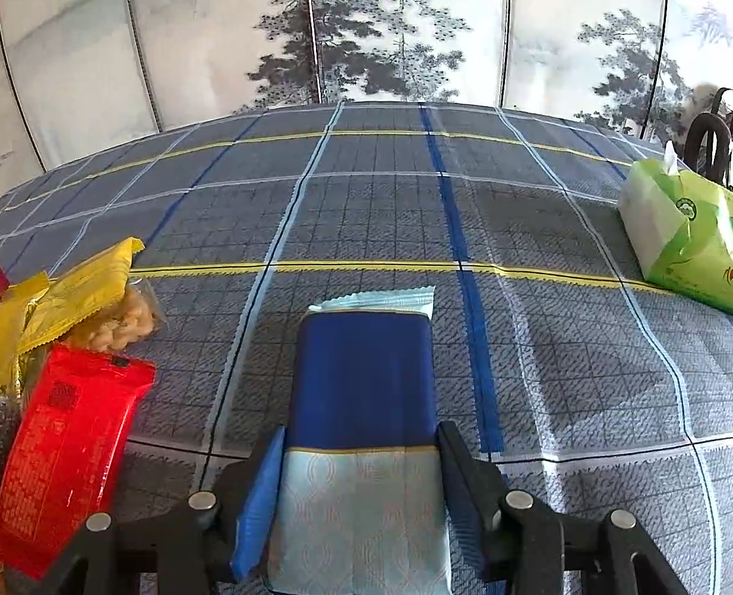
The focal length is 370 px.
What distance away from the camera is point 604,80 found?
74.6 centimetres

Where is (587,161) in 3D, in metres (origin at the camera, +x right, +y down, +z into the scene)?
(0.232, -0.149, 0.316)

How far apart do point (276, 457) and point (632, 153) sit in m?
0.528

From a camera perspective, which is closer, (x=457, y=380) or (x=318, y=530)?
(x=318, y=530)

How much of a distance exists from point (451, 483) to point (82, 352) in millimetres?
166

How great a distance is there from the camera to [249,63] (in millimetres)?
758

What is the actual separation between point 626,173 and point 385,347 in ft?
1.199

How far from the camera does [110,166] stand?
385mm

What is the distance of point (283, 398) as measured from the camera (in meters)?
0.137

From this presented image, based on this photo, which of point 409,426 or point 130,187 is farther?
point 130,187

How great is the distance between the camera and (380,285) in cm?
18.2

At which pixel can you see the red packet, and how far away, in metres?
[68,452], 0.098 metres

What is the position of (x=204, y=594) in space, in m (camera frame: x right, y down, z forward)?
(-0.028, 0.050, 0.042)

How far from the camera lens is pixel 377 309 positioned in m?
0.142

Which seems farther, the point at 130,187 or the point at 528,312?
the point at 130,187

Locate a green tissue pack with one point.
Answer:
(704, 244)

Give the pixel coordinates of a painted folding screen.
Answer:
[365, 13]

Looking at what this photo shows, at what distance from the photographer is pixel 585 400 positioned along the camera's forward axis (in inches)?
5.02

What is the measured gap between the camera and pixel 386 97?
2.778ft

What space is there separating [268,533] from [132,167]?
1.437 feet
